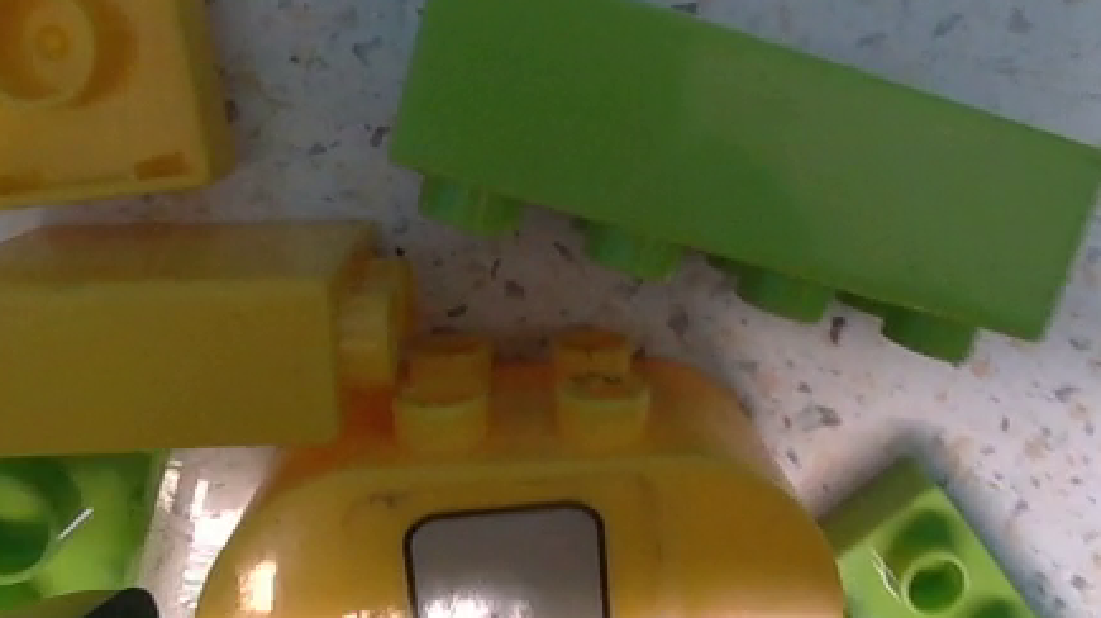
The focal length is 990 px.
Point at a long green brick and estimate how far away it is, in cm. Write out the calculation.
Pixel: (747, 186)
Opposite edges: (409, 71), (1071, 260)
Span in the image = sqrt((1071 - 409)^2 + (260 - 71)^2) = 688 px
Actual span ≈ 6.3 cm
Distance from the camera = focal length * actual span / span in the image = 990 * 6.3 / 688 = 9.1 cm
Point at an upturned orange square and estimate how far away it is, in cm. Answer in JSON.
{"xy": [26, 34], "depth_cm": 9.8}
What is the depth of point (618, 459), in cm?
8.7
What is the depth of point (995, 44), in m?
0.119
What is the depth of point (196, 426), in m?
0.088
